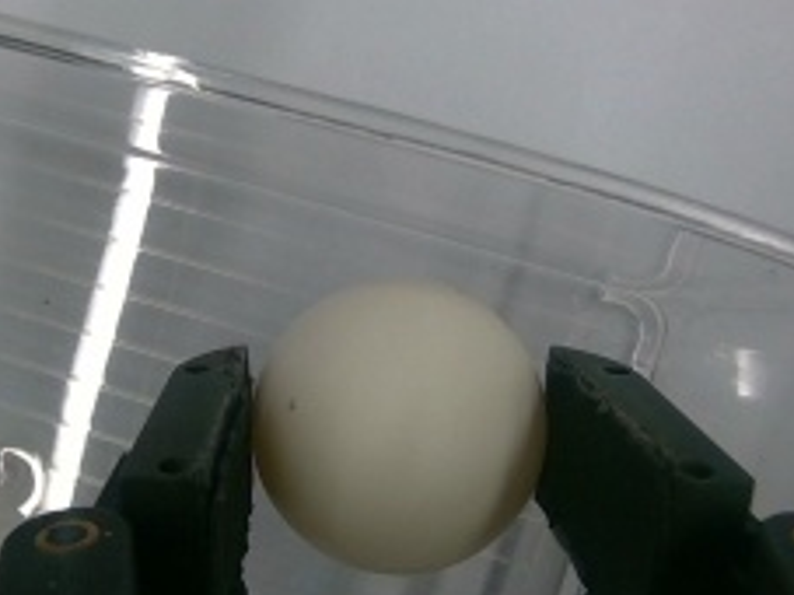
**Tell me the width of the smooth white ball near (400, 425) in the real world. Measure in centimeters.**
3.6 cm.

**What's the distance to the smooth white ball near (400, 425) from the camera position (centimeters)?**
8.8 cm.

